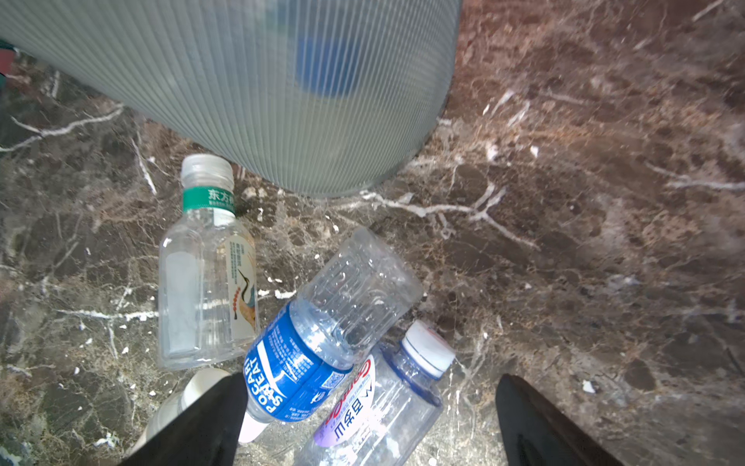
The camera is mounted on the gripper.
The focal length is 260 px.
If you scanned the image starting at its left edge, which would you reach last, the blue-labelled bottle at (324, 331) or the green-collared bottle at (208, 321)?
the blue-labelled bottle

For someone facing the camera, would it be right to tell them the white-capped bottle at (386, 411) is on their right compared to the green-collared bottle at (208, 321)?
no

